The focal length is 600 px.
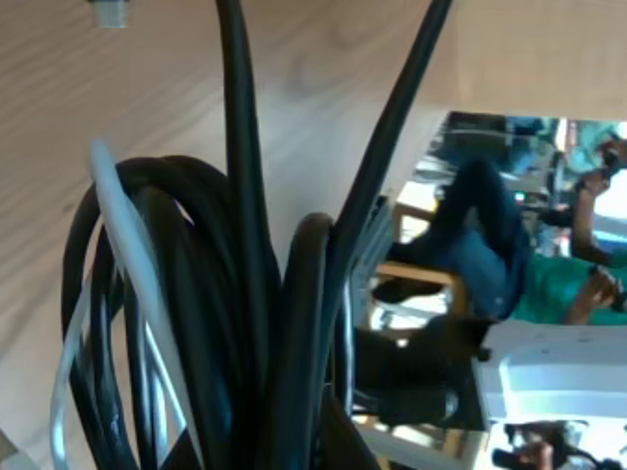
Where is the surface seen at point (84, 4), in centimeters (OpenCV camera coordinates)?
(-10.6, -10.6, 26.5)

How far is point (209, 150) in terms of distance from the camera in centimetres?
37.7

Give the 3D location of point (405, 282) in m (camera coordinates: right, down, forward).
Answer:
(0.354, 0.182, 2.385)

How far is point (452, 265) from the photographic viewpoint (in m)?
2.201

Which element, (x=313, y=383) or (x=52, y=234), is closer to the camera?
(x=313, y=383)

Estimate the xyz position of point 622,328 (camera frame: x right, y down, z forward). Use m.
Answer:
(0.206, 0.062, 0.418)

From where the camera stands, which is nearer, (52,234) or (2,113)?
(2,113)

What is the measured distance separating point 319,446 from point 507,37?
36.02 inches

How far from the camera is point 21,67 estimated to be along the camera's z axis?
9.51 inches

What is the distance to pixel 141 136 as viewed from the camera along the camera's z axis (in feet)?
1.036

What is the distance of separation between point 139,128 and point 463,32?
71.5cm

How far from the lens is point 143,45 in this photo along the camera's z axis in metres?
0.306

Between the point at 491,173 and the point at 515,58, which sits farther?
the point at 491,173

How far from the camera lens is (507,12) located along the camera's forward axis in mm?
863

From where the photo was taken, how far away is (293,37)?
452mm

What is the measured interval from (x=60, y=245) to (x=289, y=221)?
24.3 cm

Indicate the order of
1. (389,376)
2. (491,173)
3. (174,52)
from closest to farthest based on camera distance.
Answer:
(174,52) → (389,376) → (491,173)

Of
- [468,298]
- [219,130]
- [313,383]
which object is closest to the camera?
[313,383]

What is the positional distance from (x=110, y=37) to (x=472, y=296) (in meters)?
2.021

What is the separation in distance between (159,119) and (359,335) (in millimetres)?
261

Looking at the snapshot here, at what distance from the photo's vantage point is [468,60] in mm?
933

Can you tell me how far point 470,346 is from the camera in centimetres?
44.6
